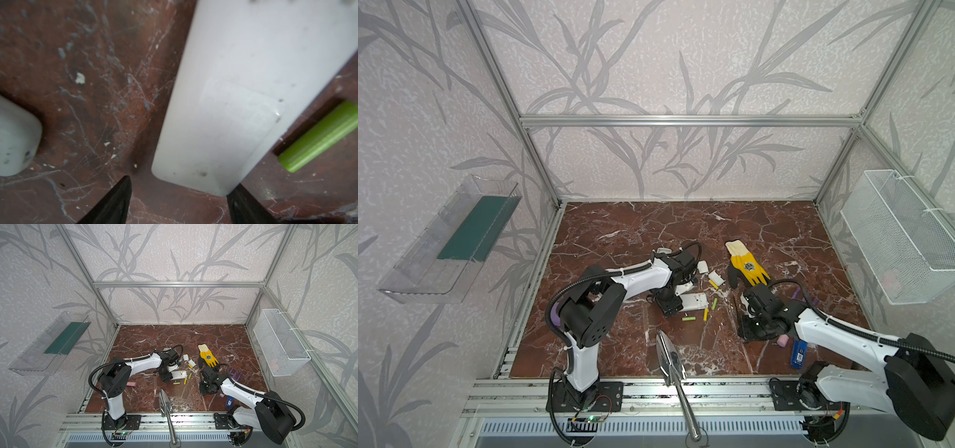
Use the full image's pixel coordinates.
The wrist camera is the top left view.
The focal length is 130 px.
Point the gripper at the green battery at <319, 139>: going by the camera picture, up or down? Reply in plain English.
In my own camera frame, to point at the green battery at <319, 139> I have to go up.
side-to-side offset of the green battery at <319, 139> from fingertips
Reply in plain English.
The left/right gap between the gripper fingers and the green battery at <319, 139> measures 7.1 cm to the right.
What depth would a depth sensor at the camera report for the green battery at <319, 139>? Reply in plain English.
The range from the camera to the green battery at <319, 139> is 6.3 cm.
